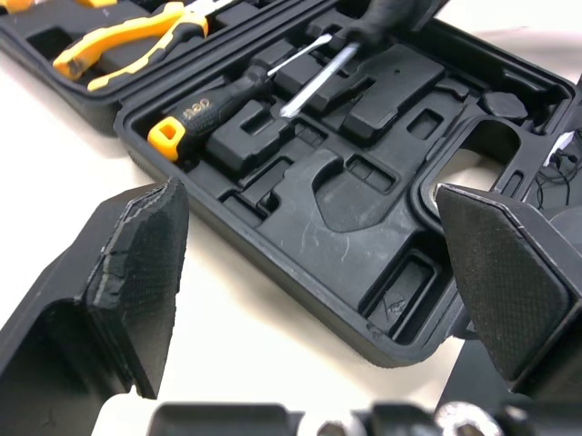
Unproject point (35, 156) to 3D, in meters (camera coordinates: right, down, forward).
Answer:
(-0.151, -0.036, 0.210)

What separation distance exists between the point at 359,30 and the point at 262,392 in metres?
0.233

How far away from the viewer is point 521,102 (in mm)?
250

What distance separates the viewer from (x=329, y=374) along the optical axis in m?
0.152

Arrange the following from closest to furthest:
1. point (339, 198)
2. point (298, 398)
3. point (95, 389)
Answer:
point (95, 389) < point (298, 398) < point (339, 198)

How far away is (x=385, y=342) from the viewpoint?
0.446 ft

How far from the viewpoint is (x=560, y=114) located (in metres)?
0.225

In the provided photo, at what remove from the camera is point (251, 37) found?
0.791ft

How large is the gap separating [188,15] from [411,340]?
0.791 feet

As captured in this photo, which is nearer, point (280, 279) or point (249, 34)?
point (280, 279)

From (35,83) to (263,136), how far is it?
0.176m

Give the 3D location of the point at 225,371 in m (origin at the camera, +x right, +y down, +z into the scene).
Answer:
(-0.028, 0.065, 0.150)

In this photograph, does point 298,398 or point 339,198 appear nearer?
point 298,398

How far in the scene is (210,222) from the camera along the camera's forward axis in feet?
0.580

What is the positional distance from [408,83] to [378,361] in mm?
184

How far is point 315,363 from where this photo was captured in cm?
15.5

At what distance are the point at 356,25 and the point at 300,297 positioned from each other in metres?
0.197

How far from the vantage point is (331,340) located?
6.35 inches

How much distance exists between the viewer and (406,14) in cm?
24.0

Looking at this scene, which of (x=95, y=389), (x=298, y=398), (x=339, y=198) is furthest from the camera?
(x=339, y=198)

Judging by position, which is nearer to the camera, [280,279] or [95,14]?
[280,279]

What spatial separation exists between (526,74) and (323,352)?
0.766 ft

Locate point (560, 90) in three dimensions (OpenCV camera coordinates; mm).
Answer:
(179, -84, 235)
